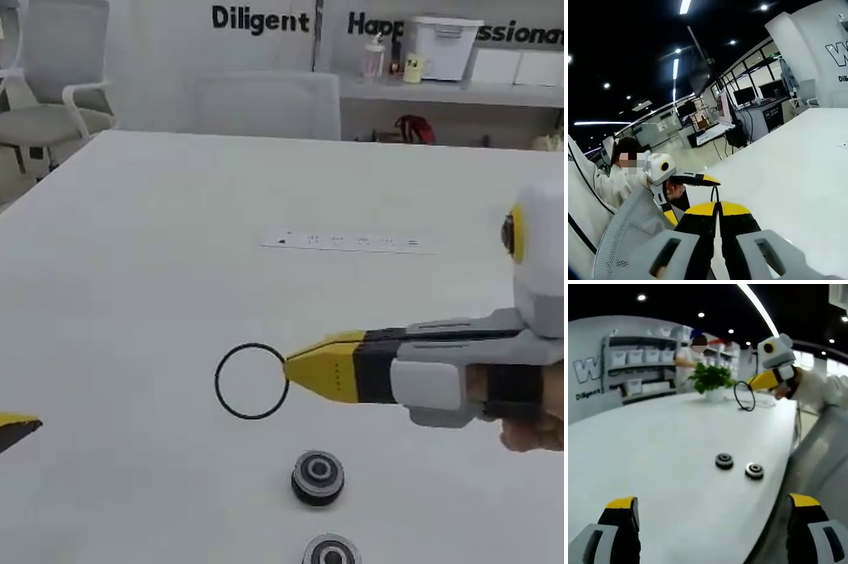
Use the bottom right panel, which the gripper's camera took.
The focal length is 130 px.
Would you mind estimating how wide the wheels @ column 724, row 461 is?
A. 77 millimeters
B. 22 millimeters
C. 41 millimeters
C. 41 millimeters
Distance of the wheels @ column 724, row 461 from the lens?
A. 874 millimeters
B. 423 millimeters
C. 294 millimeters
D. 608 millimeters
C. 294 millimeters
